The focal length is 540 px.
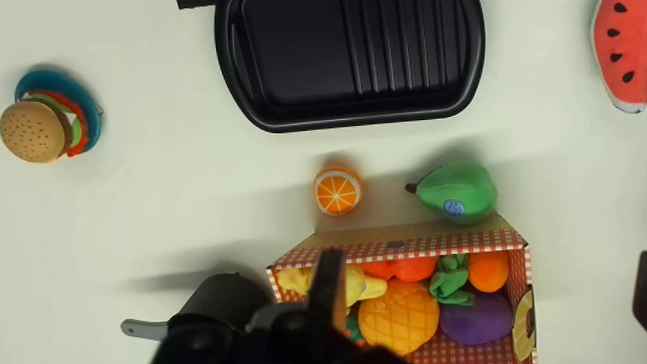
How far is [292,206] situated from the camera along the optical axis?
64.2cm

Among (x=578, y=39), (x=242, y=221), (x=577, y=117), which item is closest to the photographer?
(x=578, y=39)

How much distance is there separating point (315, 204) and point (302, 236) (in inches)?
1.97

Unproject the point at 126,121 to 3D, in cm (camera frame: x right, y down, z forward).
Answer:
(-21.7, -6.7, 63.4)

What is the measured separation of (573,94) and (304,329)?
490mm

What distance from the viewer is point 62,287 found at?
2.545 feet

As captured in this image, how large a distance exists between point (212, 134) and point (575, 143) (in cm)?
39.3

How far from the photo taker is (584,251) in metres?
0.590

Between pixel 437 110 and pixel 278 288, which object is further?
pixel 278 288

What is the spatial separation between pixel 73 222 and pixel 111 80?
20.9 cm

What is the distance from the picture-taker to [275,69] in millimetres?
567

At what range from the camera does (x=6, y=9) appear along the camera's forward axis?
59.8 cm

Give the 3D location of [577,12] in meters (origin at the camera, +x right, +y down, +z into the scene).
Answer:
(0.235, -0.157, 0.482)

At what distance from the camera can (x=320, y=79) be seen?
561 millimetres

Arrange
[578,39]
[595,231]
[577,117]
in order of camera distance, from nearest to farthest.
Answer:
[578,39]
[577,117]
[595,231]

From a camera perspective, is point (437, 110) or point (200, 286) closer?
point (437, 110)

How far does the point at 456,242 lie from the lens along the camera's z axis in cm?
52.4

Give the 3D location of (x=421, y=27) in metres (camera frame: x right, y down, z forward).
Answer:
(0.094, -0.148, 0.514)

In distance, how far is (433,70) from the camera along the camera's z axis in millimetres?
530

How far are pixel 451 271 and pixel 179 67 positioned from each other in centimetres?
36.1

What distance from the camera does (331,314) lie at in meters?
0.127

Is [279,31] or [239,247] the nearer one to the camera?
[279,31]

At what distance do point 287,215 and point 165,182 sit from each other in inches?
5.86
